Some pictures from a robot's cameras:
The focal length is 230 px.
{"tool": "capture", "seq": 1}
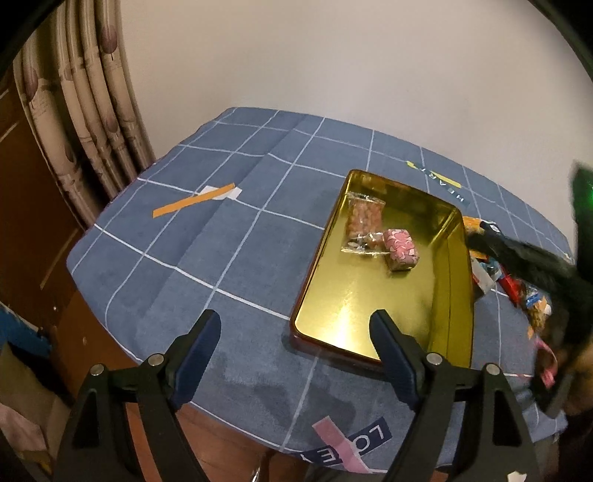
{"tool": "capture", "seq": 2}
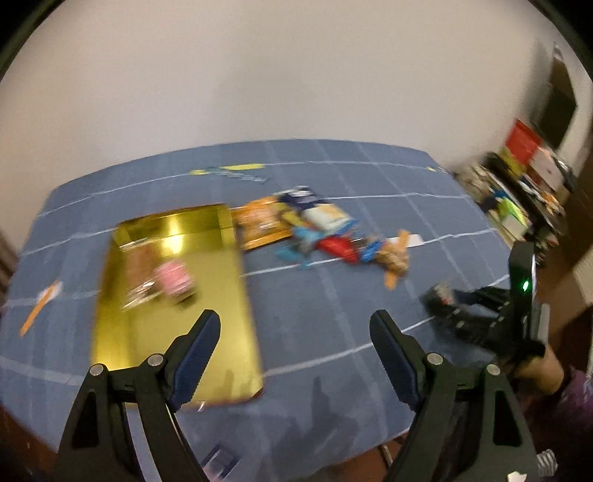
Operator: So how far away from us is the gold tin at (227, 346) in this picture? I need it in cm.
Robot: It's 22.8 centimetres away.
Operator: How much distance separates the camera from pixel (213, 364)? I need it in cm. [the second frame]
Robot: Around 21.2 centimetres.
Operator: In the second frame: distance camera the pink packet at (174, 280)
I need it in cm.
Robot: The depth is 23.8 centimetres.
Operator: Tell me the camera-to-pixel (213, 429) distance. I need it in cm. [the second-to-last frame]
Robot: Maybe 58.3 centimetres.
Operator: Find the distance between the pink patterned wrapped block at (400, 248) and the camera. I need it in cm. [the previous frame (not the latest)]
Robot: 24.8 centimetres or so.
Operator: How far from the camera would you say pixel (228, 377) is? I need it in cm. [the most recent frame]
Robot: It's about 20.6 centimetres away.
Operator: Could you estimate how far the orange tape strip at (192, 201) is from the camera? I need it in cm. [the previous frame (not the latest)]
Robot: 31.9 centimetres or so.
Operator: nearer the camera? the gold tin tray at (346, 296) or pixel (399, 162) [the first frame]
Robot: The gold tin tray at (346, 296).
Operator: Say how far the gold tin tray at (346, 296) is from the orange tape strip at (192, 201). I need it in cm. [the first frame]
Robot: Roughly 25.9 centimetres.
